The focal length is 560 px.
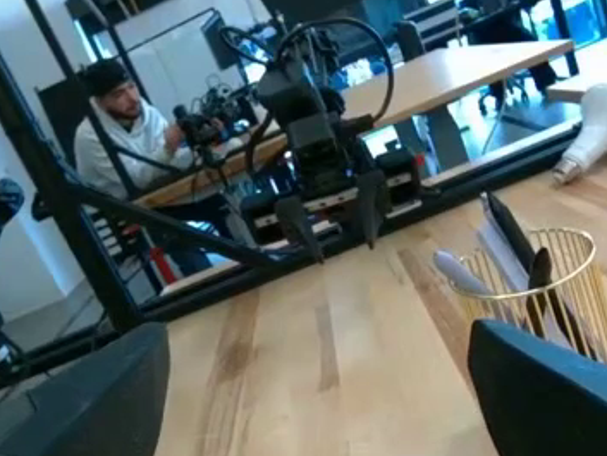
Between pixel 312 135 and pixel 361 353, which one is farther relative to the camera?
pixel 312 135

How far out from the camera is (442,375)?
1.377 ft

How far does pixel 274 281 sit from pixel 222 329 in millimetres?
120

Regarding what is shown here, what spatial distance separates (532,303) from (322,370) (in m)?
0.247

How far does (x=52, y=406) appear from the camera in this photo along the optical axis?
6.8 centimetres

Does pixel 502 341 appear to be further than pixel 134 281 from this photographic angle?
No

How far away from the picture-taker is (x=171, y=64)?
2812 mm

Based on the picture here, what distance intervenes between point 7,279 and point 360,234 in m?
3.830

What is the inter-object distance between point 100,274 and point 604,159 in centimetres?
68.3

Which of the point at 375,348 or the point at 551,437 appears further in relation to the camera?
the point at 375,348

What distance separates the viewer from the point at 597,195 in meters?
0.611

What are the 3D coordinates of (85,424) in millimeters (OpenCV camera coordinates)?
(-27, 24, 67)

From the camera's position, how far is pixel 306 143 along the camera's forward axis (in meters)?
0.566

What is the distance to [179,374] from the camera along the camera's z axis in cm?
61.5

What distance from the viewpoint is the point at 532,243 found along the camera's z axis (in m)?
0.342

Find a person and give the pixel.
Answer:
(119, 124)

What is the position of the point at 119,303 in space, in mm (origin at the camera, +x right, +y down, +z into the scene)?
(-269, 111, 803)

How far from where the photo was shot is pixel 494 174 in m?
0.780
